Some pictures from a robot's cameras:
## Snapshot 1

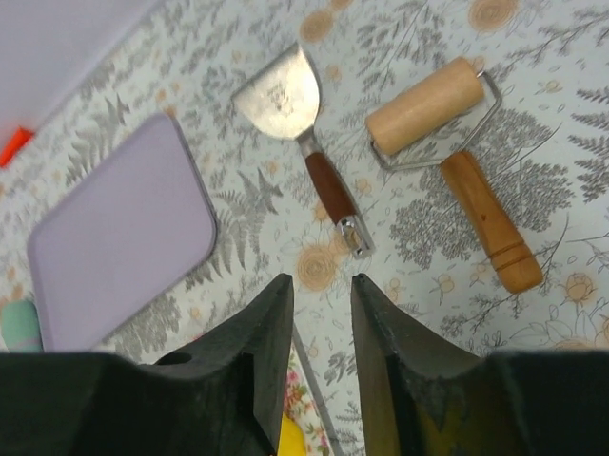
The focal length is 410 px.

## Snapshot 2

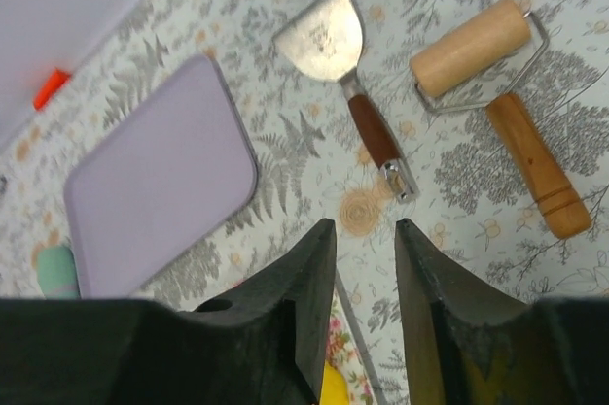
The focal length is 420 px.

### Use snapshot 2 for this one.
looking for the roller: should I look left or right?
right

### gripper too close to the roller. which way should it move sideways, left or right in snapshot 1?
left

